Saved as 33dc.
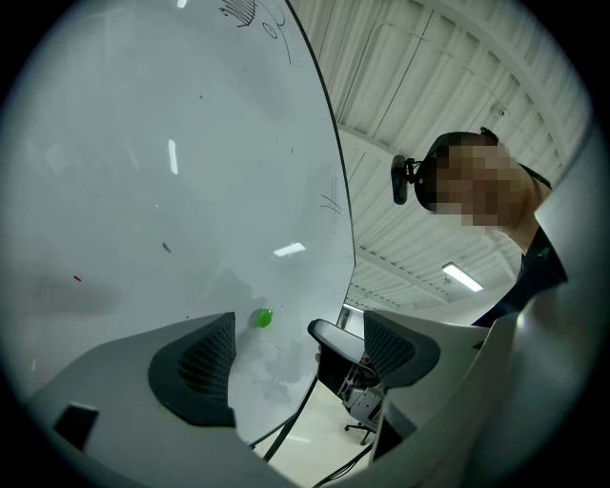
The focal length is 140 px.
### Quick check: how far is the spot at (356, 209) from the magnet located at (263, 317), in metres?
2.06 m

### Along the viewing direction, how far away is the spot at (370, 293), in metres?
3.52 m

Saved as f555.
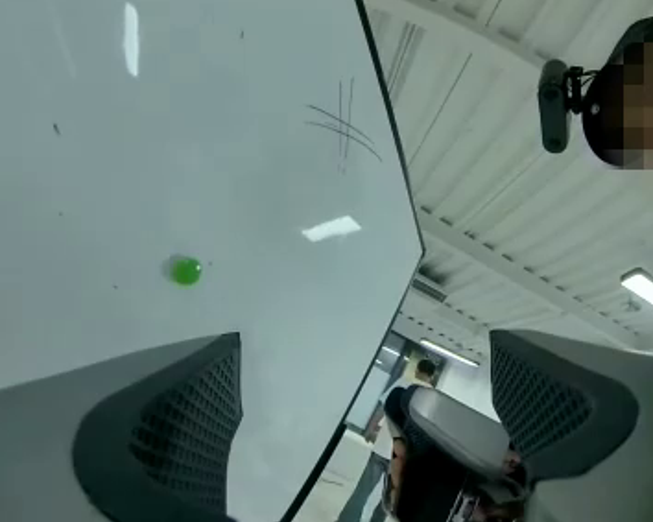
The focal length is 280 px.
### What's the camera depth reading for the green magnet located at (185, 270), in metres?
0.29 m

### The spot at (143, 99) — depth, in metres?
0.21 m

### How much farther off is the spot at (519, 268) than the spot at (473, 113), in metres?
0.90 m

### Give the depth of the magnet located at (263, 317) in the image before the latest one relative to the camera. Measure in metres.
0.18 m

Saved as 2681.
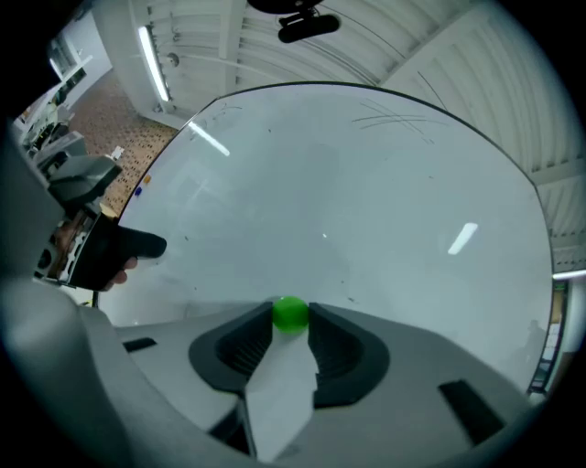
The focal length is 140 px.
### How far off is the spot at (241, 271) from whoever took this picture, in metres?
0.12 m

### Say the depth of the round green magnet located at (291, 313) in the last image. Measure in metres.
0.10 m

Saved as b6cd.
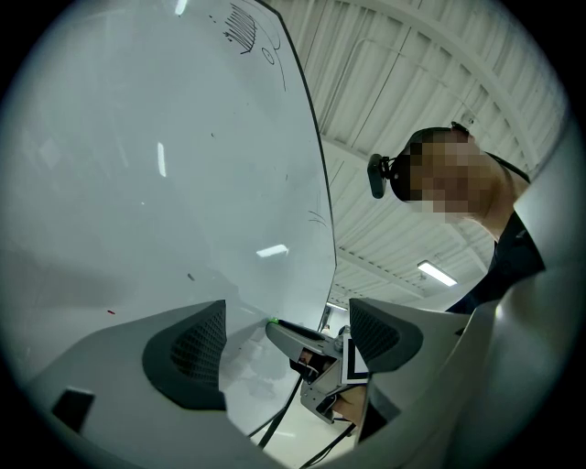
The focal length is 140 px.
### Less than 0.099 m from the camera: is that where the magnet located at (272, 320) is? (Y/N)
N

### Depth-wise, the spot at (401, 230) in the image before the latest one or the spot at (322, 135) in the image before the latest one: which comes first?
the spot at (401, 230) in the image before the latest one

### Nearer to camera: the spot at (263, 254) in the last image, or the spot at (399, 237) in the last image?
the spot at (263, 254) in the last image

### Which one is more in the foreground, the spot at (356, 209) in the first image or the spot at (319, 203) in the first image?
the spot at (319, 203) in the first image

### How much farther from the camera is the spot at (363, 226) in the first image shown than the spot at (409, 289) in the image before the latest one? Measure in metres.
2.07 m

